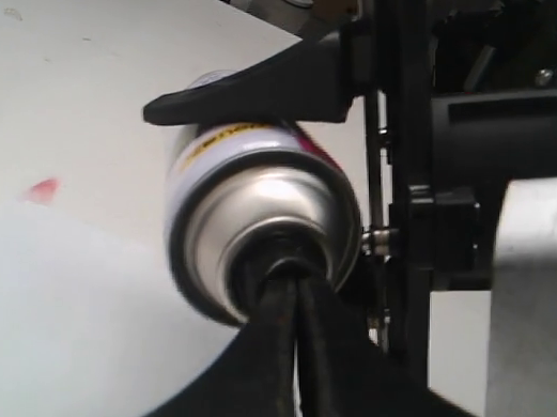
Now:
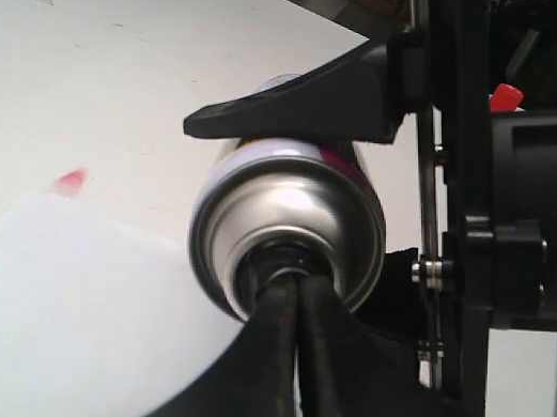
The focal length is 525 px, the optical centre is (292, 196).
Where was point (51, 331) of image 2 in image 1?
[30, 333]
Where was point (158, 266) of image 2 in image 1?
[132, 270]
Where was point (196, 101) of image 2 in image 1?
hidden
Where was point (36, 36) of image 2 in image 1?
[4, 50]
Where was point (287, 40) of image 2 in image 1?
[251, 53]
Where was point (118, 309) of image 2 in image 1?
[94, 311]
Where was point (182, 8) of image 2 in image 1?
[148, 22]
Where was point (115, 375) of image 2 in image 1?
[94, 373]
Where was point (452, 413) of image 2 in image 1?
on the gripper
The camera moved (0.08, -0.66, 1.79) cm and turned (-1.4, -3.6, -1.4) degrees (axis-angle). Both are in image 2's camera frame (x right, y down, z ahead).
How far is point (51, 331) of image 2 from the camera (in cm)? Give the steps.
Same point in image 1: (30, 333)
Lens distortion: small
With the camera's turn undone = (30, 333) rotated by (1.4, 3.6, 1.4) degrees = (68, 310)
Parallax in y = 310 - 331 = -21 px
Pixels from centre = 310 - 196 = 114 px
Depth = (focal length * move down - pixels from centre * move ahead) / parallax = (525 * (-0.66) - 114 * 1.79) / (-21) = (-346.5 - 204.06) / (-21) = -550.56 / (-21) = 26.2 cm
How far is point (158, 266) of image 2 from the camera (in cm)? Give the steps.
Same point in image 1: (132, 270)
Lens distortion: small
With the camera's turn undone = (132, 270) rotated by (1.4, 3.6, 1.4) degrees = (166, 252)
Parallax in y = 252 - 266 = -14 px
Pixels from centre = 252 - 196 = 56 px
Depth = (focal length * move down - pixels from centre * move ahead) / parallax = (525 * (-0.66) - 56 * 1.79) / (-14) = (-346.5 - 100.24) / (-14) = -446.74 / (-14) = 31.9 cm
